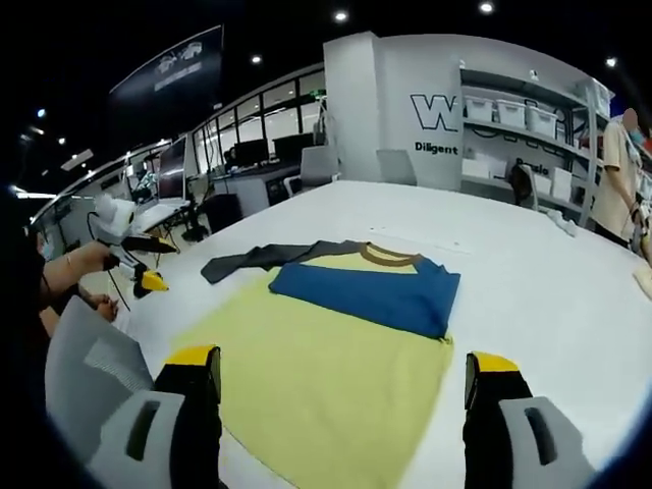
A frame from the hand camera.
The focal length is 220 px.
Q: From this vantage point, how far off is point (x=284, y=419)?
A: Depth: 17 cm.
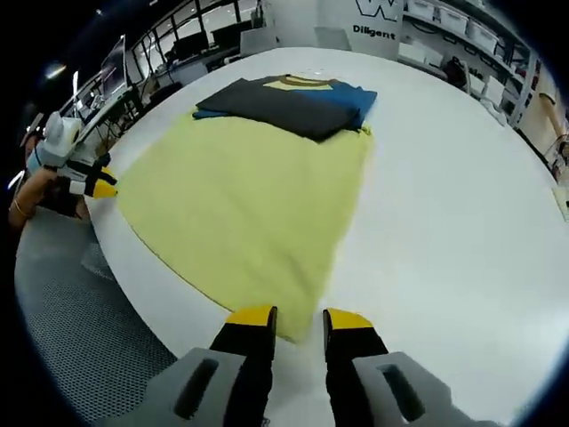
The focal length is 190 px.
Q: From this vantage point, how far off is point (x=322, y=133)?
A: Depth: 21 cm.
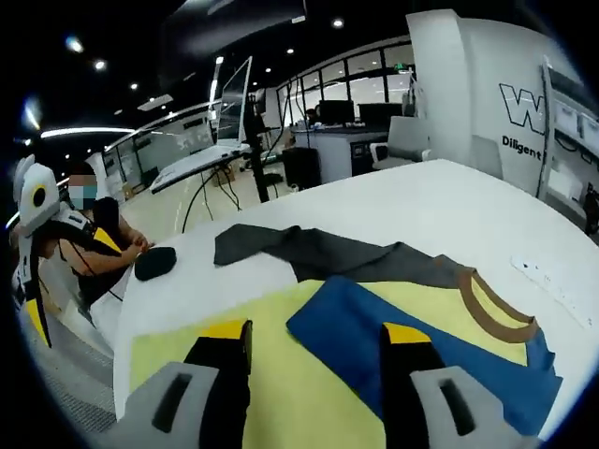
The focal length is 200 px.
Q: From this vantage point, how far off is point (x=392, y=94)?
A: Depth: 253 cm.
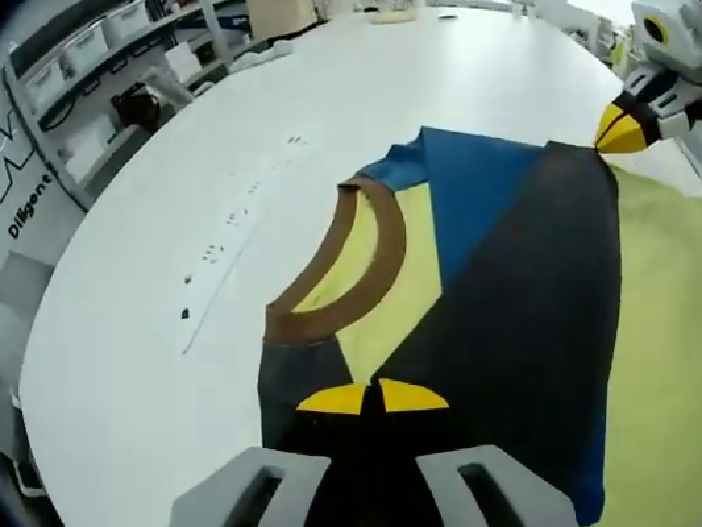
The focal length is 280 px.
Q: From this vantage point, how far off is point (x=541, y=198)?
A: Depth: 17 cm.
